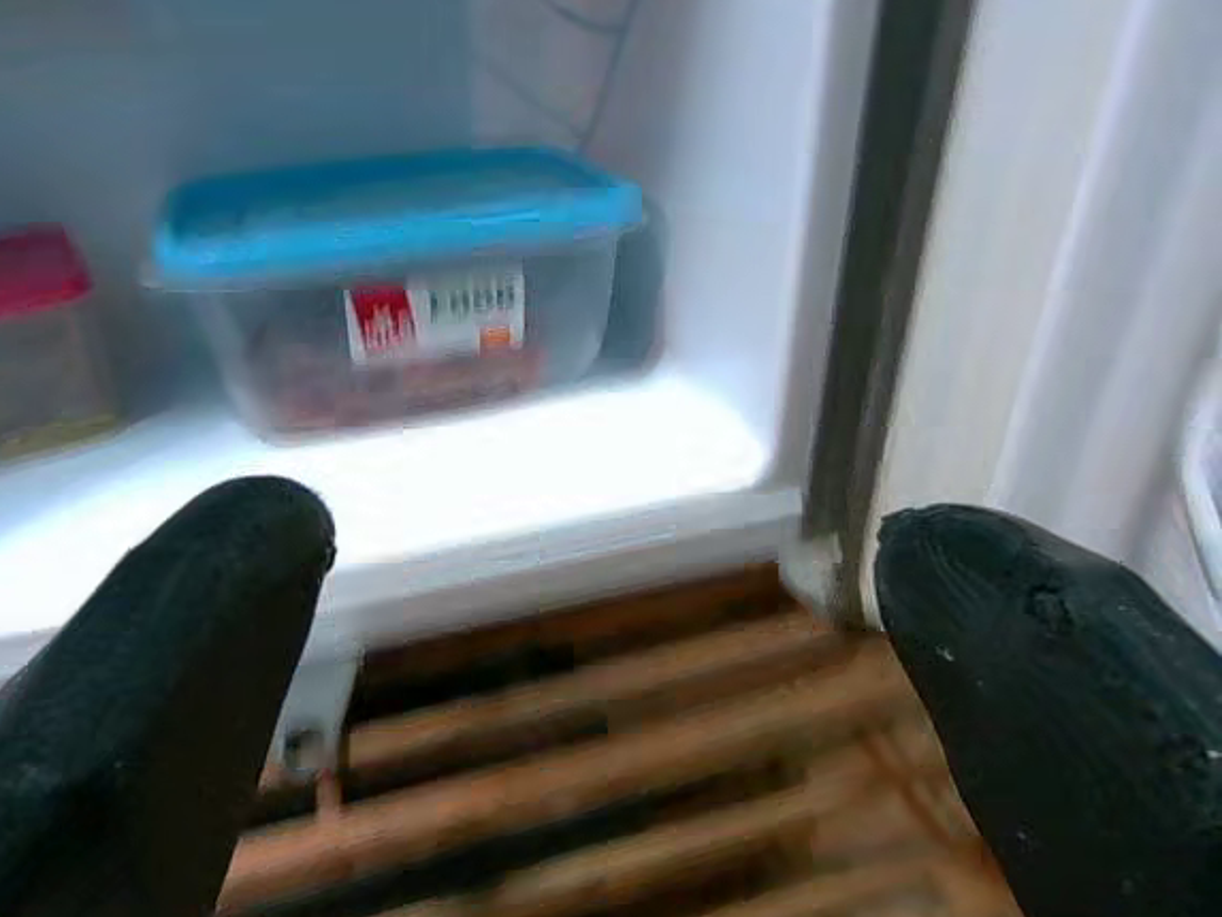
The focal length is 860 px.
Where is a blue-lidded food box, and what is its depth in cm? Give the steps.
Location: (404, 284)
Edge pixels: (201, 312), (612, 260)
Apparent size = sqrt((612 - 201)**2 + (312 - 260)**2) = 414 px
True size ~ 14.6 cm
Distance from the camera = focal length * true size / apparent size = 860 * 14.6 / 414 = 30.3 cm
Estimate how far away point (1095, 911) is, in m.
0.07
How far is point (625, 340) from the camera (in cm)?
35.5
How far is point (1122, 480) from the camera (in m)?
0.19
